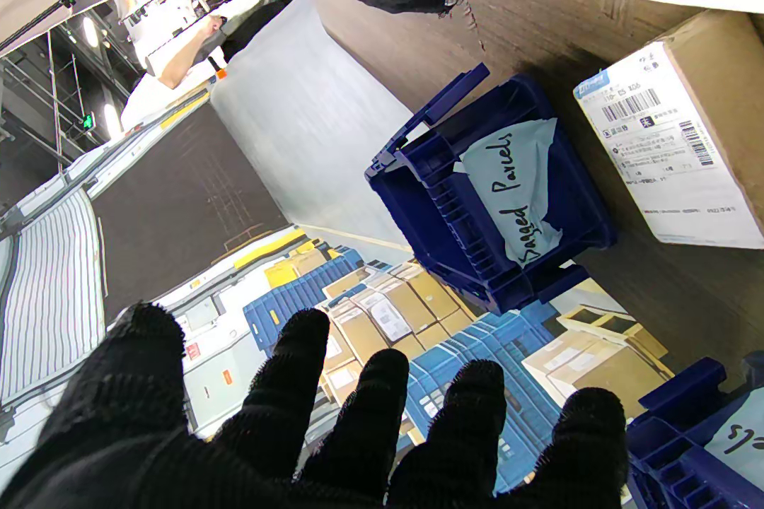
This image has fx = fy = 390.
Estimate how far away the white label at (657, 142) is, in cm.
23.9
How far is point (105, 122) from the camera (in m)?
4.33
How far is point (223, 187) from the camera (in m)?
0.85
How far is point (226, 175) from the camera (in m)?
0.87
